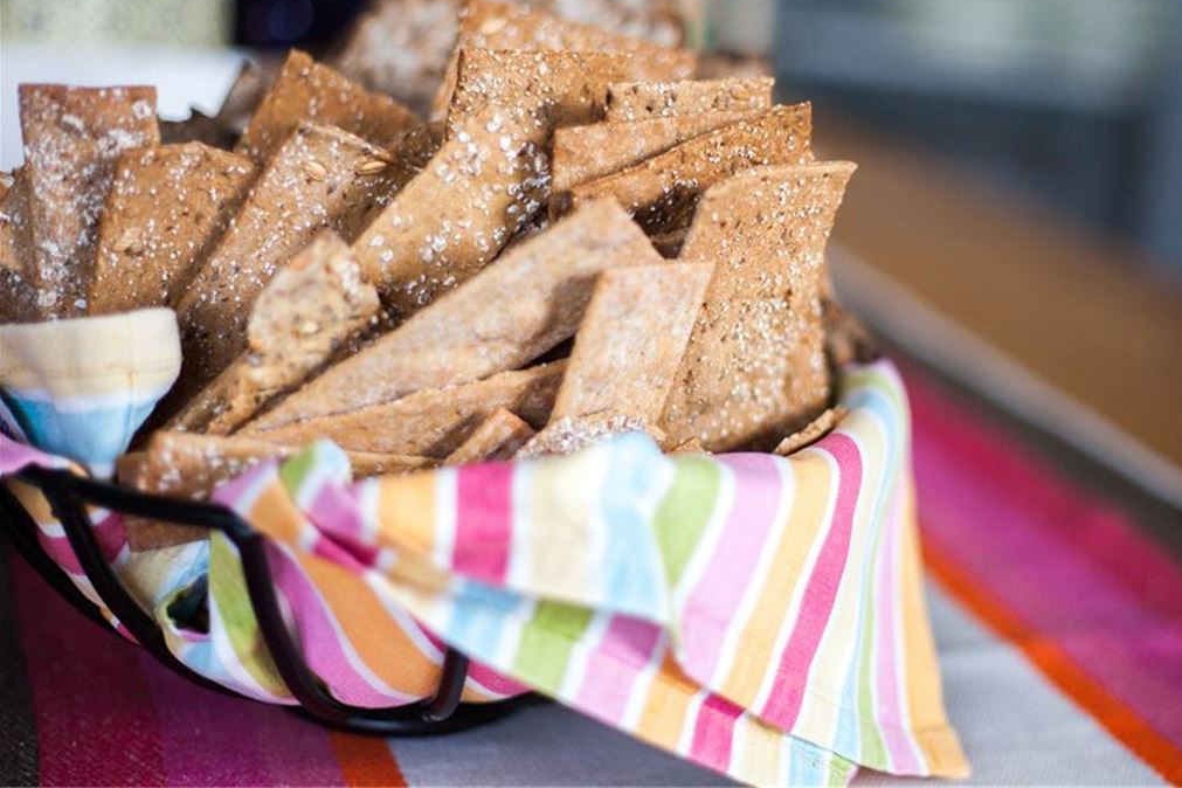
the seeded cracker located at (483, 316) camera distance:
21 inches
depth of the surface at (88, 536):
21 inches
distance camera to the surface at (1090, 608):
31 inches
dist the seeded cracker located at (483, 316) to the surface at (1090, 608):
13 inches
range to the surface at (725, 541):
21 inches
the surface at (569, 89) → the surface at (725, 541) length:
6 inches
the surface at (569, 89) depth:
24 inches
